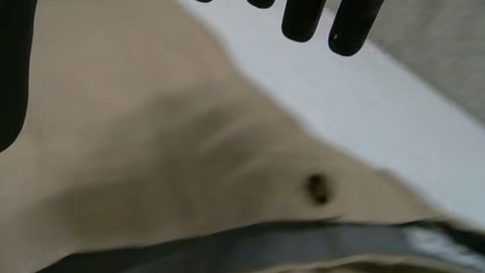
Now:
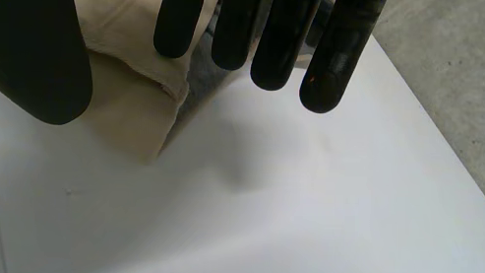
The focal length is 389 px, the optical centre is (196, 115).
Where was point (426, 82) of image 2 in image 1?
[436, 75]
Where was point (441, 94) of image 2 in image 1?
[451, 81]
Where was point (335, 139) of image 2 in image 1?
[393, 166]
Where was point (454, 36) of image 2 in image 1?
[445, 35]
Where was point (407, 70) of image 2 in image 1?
[418, 69]
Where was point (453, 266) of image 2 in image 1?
out of view
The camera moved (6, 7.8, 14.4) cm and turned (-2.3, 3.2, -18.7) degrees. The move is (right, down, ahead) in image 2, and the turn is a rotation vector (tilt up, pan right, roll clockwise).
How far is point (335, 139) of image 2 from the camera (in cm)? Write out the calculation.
Match in image 1: (393, 166)
Lens distortion: small
With the camera's turn undone = (393, 166) rotated by (2.3, -3.2, 18.7) degrees = (342, 204)
Disparity in y = 204 − 139 = 65 px
Pixels from centre = 204 − 115 = 89 px
Depth = (focal length × move down − pixels from centre × move ahead) ÷ disparity = (389 × 7.8 − 89 × 14.4) ÷ 65 = (3034.2 − 1281.6) ÷ 65 = 1752.6 ÷ 65 = 27.0 cm
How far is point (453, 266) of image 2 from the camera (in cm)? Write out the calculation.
Match in image 1: out of view, so can't triangulate
Depth ≈ 27.1 cm
